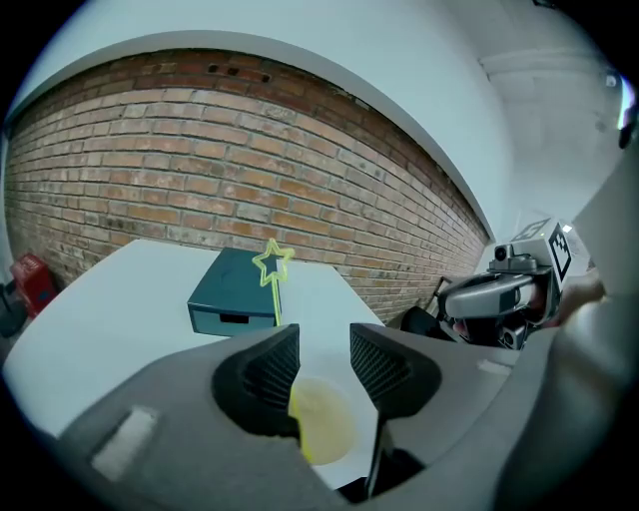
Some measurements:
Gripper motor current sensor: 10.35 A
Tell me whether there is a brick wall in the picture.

Yes, a brick wall is visible in the background.

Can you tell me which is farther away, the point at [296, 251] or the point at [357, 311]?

point at [296, 251]

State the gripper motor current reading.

10.35 A

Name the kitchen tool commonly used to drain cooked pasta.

A colander

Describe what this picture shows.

A gripper with black ridged fingers reaches over a white table holding a dark teal box and a yellow-green star-topped stick, with a brick wall behind.

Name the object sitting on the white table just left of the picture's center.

It is a dark teal box with a small slot in its front.

